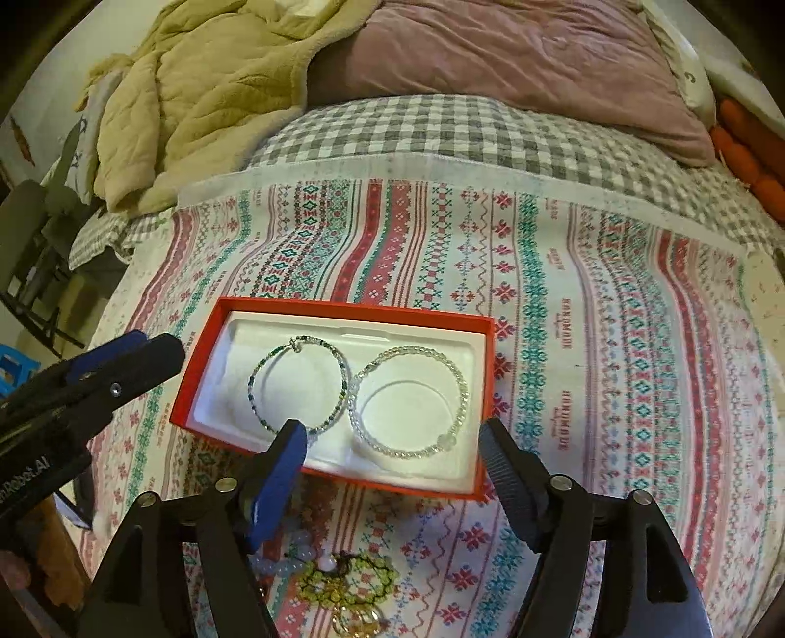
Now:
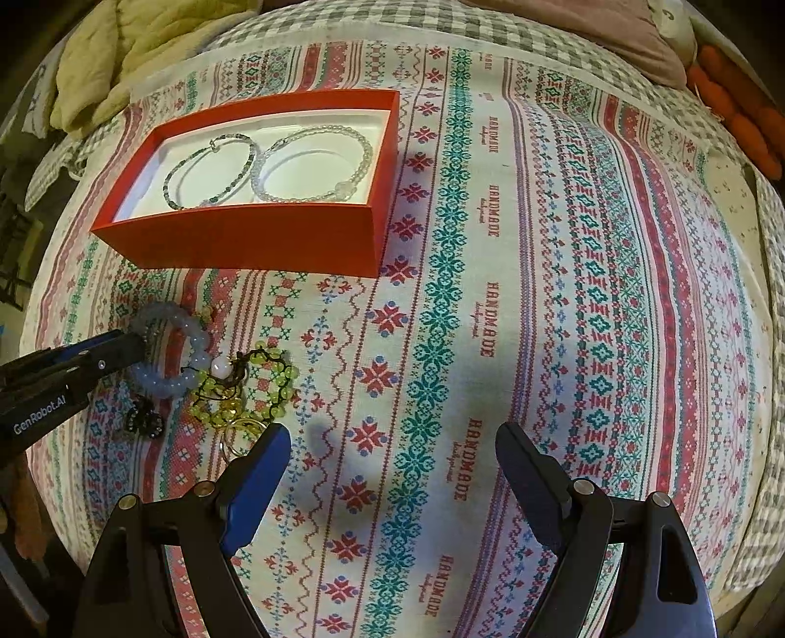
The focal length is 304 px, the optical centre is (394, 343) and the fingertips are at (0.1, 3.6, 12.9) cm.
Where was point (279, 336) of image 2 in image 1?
[380, 544]
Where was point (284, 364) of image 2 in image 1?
[388, 570]
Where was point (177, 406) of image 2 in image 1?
[281, 582]
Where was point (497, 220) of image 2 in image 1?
[567, 432]
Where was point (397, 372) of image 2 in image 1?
[478, 575]
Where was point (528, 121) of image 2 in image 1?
[597, 298]
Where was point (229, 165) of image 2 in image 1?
[315, 375]
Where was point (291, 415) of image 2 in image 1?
[391, 601]
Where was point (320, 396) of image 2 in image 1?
[416, 590]
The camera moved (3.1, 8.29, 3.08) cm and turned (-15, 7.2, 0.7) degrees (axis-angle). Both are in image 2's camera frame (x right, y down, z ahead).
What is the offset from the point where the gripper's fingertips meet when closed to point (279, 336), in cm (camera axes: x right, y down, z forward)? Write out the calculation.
Same point in image 1: (380, 544)
Lens distortion: too large to triangulate
Depth ≈ 14.8 cm
Right of the camera ≈ -5.9 cm
Down from the camera ≈ -0.4 cm
From the fingertips = (right, down, depth) − fingertips = (-5.9, -0.4, 14.8) − (0.1, 3.6, 12.9) = (-6.0, -4.0, 1.9) cm
Is that point where the fingertips would close? no
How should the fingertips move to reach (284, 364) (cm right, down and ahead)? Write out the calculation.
Same point in image 1: (388, 570)
Lens distortion: too large to triangulate
Depth ≈ 14.5 cm
Right of the camera ≈ -5.5 cm
Down from the camera ≈ 1.1 cm
From the fingertips = (right, down, depth) − fingertips = (-5.5, 1.1, 14.5) − (0.1, 3.6, 12.9) = (-5.6, -2.5, 1.6) cm
Is that point where the fingertips would close? no
